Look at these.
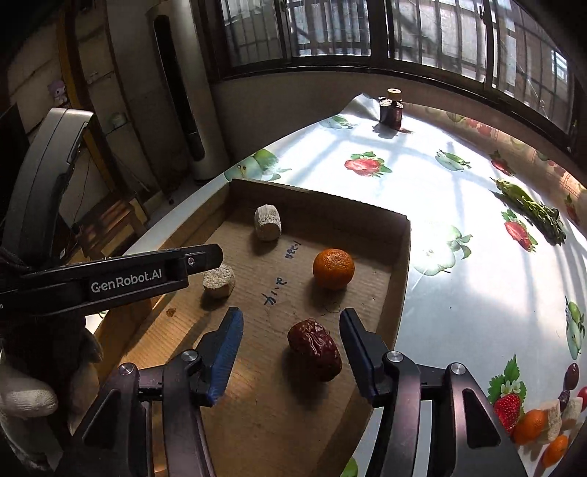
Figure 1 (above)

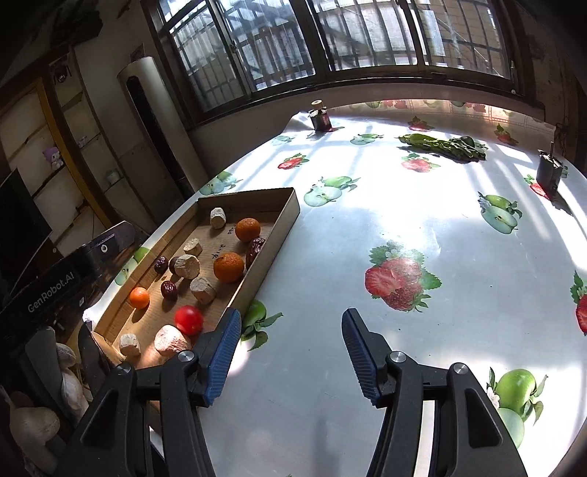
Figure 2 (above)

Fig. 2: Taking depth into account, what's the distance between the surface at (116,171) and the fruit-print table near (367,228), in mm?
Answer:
roughly 2063 mm
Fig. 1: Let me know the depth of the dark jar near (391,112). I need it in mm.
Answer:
The depth is 412 mm.
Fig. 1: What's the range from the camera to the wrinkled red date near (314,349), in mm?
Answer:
Around 128 mm.
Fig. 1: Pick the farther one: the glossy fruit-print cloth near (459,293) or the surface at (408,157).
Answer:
I'd go with the surface at (408,157).
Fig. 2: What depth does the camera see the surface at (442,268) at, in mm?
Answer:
Looks like 184 mm.
